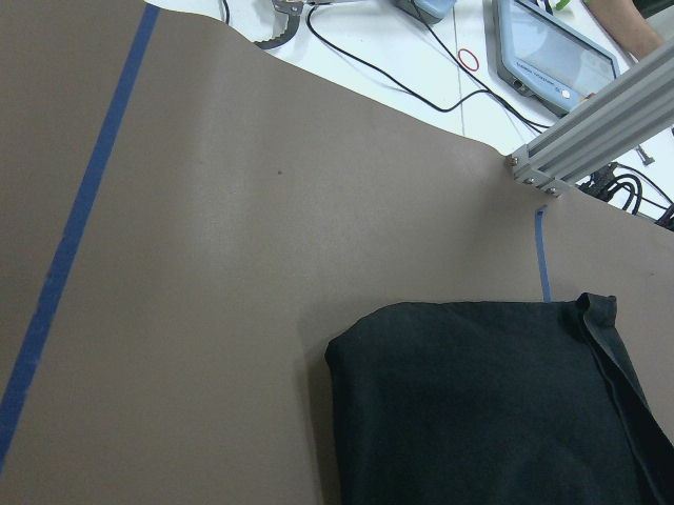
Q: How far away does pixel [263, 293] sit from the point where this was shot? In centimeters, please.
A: Around 33.3 centimeters
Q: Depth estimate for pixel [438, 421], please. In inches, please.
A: Around 13.7 inches
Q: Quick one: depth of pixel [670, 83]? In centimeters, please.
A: Around 38.5 centimeters
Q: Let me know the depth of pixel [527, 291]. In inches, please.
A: Around 18.1 inches
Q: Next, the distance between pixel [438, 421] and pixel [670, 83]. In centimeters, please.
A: Around 32.0 centimeters
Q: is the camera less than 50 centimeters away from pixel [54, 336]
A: Yes
